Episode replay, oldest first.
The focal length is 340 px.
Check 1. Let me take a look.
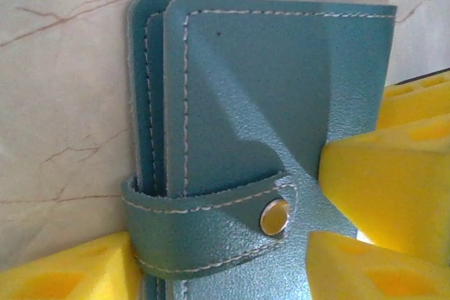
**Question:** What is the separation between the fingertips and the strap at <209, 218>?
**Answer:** 20 millimeters.

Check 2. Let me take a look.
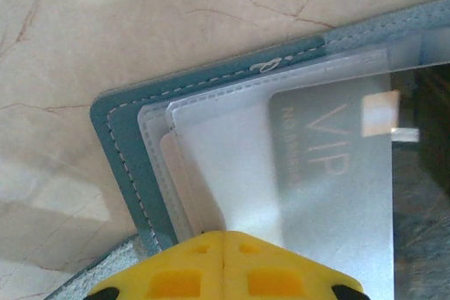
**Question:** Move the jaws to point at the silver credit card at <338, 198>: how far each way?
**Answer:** 32 millimeters to the right, then 12 millimeters up.

